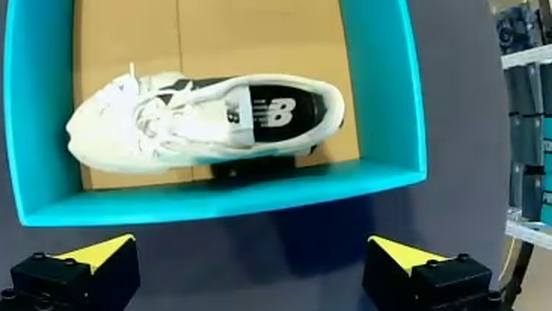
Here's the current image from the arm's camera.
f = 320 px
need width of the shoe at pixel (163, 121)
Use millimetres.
approx. 76 mm
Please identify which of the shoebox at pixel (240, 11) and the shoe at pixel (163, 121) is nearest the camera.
the shoe
